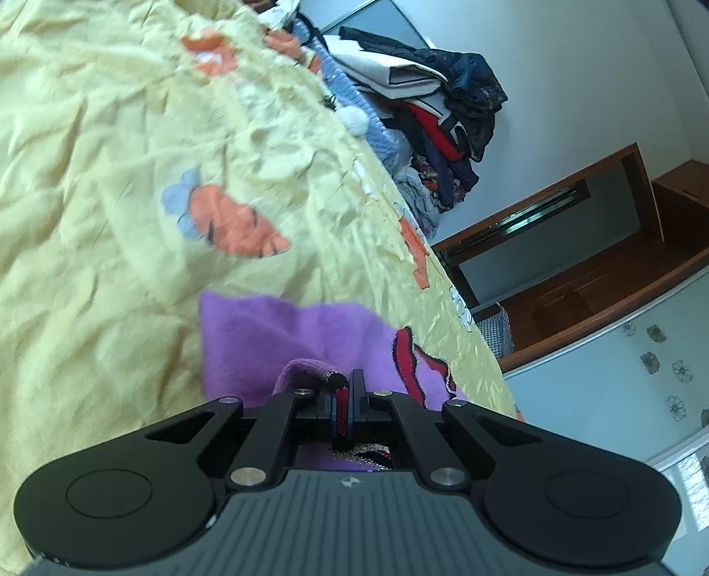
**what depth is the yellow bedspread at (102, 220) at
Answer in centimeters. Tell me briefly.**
From the lens, the yellow bedspread at (102, 220) is about 11.8 cm away.

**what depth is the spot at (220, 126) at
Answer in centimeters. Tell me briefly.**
From the lens, the spot at (220, 126) is about 21.8 cm away.

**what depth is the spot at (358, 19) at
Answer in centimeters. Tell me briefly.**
From the lens, the spot at (358, 19) is about 176.5 cm away.

